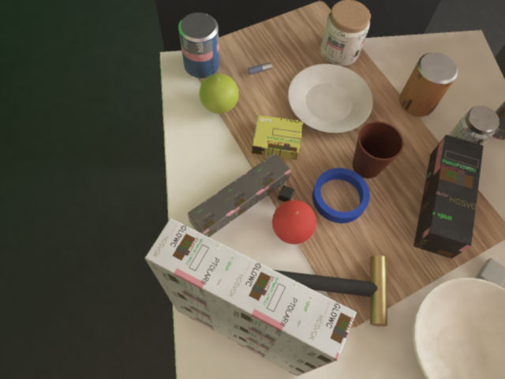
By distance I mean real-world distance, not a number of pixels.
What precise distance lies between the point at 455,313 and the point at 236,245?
37.6cm

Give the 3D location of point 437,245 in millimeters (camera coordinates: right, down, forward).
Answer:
(308, 93, 733)

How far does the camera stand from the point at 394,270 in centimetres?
74.9

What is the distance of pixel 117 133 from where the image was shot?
1.923 meters

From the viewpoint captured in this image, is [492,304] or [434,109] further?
[434,109]

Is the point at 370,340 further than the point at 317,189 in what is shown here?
No

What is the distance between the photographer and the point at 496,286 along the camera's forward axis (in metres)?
0.677

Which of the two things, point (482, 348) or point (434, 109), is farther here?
point (434, 109)

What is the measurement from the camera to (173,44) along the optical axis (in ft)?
3.937

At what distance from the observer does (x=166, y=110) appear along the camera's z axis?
0.876 meters

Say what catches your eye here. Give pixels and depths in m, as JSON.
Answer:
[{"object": "box", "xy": [239, 196], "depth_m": 0.751}]

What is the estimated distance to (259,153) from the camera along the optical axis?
32.82 inches

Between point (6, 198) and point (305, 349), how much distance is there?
168.8cm

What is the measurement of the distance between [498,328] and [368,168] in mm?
328

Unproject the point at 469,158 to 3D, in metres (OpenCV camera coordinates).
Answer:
(0.379, -0.054, 0.768)

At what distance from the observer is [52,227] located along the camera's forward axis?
172.3 cm

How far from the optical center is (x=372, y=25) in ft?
4.041

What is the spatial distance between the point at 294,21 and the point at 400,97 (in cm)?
29.6
